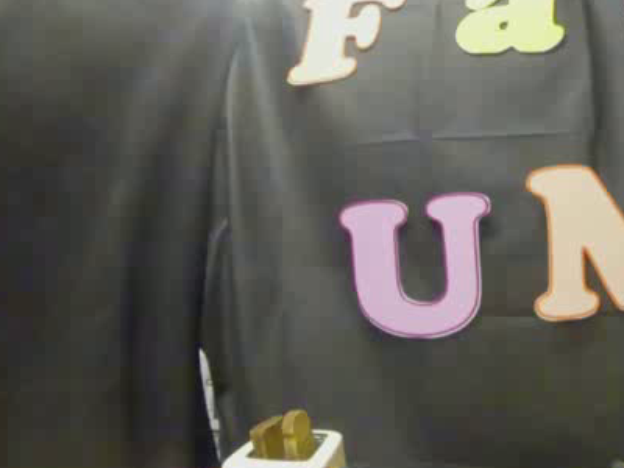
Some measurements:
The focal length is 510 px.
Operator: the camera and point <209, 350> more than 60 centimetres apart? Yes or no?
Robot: Yes.
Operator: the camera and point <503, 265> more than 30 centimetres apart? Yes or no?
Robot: Yes.
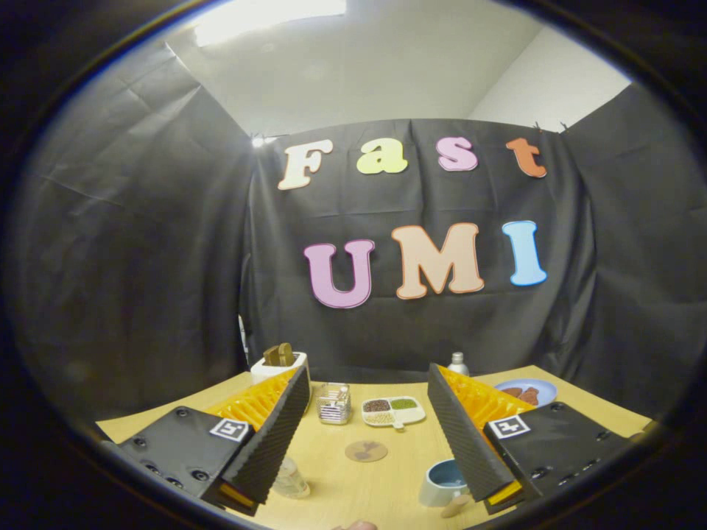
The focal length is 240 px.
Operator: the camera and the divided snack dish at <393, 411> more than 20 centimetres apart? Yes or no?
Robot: Yes.
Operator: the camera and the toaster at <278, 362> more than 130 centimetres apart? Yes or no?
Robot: No.
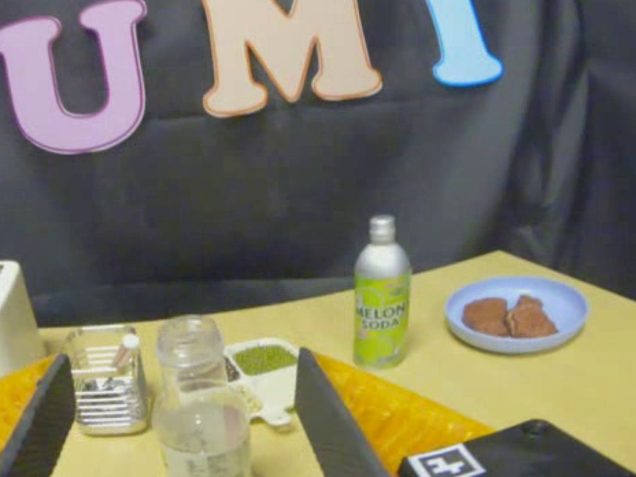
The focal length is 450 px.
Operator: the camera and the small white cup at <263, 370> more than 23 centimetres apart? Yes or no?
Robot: Yes.
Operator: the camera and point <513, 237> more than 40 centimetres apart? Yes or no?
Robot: Yes.
